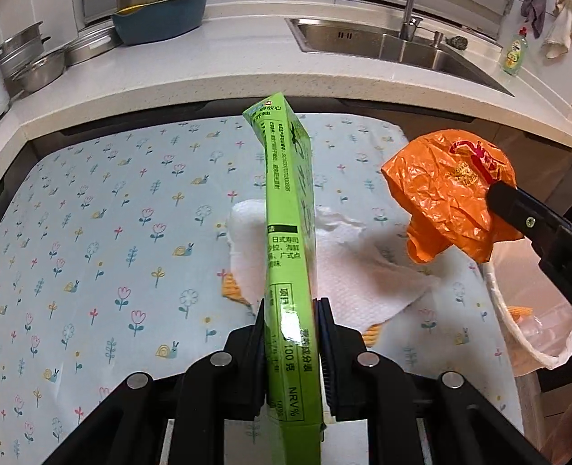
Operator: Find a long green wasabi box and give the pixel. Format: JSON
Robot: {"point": [290, 229]}
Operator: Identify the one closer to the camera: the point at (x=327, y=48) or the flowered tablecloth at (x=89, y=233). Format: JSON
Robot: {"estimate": "flowered tablecloth at (x=89, y=233)"}
